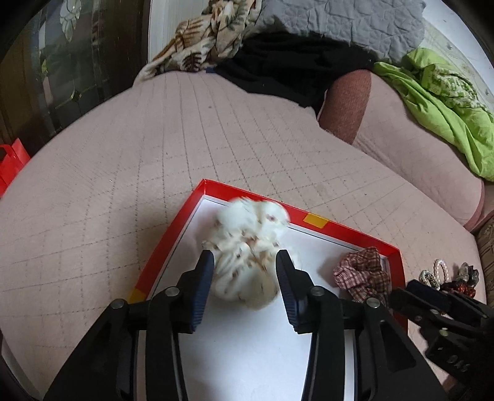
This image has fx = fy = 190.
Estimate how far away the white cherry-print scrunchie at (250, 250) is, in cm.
14.4
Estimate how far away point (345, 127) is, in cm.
41.0
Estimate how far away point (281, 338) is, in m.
0.129
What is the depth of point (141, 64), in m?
0.630
